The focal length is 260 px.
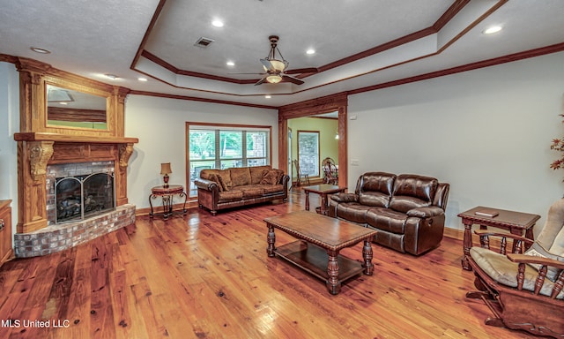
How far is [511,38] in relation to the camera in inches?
116

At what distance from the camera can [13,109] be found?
137 inches

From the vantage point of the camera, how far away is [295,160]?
31.5ft

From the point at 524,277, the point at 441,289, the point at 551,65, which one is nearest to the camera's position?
the point at 524,277

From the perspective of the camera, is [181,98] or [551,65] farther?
[181,98]

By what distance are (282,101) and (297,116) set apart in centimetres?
66

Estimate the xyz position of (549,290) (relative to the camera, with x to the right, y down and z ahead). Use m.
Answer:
(1.95, 0.88, 1.88)

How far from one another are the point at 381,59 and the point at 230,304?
383 cm

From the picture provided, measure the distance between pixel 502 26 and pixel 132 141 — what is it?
18.8 ft

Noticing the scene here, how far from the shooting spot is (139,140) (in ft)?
17.9

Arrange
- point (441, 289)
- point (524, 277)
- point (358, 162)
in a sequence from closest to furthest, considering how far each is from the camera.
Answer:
1. point (524, 277)
2. point (441, 289)
3. point (358, 162)

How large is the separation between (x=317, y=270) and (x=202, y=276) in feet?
4.23

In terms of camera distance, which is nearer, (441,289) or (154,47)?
(441,289)

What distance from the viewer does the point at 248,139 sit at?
290 inches

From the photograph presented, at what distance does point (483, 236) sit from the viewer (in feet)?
8.96

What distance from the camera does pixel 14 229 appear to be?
3.50 m

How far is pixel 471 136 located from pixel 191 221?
16.5 ft

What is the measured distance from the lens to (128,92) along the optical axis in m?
5.15

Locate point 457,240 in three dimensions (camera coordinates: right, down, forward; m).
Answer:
(2.73, 1.10, 3.99)

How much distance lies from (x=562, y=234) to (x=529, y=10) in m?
2.01

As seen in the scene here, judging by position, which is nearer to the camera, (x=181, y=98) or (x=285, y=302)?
(x=285, y=302)

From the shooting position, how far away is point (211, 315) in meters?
2.22

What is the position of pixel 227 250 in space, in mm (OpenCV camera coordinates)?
(-764, 1136, 3629)
